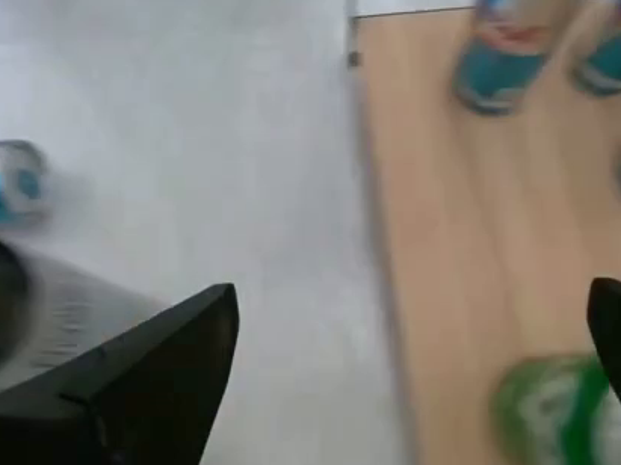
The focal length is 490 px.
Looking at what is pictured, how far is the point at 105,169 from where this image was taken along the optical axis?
367mm

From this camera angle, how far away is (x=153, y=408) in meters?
0.078

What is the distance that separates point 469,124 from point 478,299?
113 mm

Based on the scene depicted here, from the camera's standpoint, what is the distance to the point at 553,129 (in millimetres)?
300

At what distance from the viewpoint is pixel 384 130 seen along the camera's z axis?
309 mm

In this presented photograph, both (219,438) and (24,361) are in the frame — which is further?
(219,438)

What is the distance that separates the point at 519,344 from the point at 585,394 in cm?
10.9

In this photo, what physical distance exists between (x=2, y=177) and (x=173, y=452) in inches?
11.43

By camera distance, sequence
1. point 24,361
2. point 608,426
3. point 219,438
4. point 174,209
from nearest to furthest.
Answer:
point 608,426 → point 24,361 → point 219,438 → point 174,209

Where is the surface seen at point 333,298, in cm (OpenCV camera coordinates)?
(1.6, 4.4, 32.7)

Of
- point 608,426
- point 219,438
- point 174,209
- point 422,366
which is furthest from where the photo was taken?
point 174,209

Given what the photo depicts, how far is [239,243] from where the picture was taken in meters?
0.343

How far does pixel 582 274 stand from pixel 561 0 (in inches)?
5.99

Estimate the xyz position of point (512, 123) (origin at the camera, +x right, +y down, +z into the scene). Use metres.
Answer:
(0.131, -0.071, 0.303)

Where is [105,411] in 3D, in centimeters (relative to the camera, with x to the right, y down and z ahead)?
(-2.6, 2.3, 6.7)

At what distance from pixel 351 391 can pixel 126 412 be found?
0.255 meters

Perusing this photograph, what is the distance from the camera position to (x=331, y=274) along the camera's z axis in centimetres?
33.2

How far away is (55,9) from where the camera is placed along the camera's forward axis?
0.412m

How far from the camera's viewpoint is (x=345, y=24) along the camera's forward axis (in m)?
0.391

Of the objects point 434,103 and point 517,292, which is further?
point 434,103

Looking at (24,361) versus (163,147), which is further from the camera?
(163,147)

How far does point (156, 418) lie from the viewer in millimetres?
79

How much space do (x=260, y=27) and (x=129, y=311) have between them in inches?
9.92
